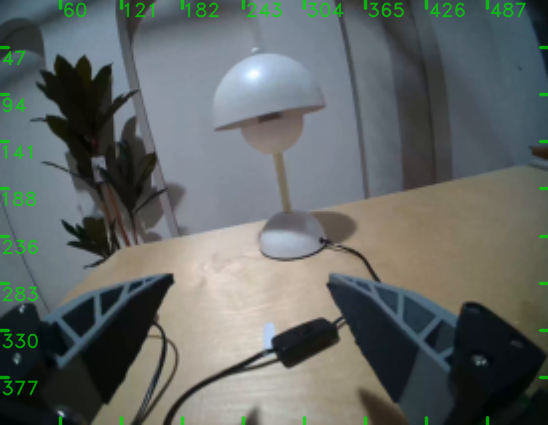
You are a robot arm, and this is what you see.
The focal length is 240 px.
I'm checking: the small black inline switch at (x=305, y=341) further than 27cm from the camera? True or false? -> false
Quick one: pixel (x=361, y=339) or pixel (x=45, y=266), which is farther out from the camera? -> pixel (x=45, y=266)
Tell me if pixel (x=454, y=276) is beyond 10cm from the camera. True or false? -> true
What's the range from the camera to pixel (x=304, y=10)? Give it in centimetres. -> 129.1cm
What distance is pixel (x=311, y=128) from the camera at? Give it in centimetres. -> 148.9cm
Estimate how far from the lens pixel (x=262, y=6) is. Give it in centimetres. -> 124.1cm
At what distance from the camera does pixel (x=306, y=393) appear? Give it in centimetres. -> 17.4cm
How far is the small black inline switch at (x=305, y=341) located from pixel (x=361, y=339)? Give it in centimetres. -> 13.3cm
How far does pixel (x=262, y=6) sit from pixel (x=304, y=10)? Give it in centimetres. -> 25.9cm
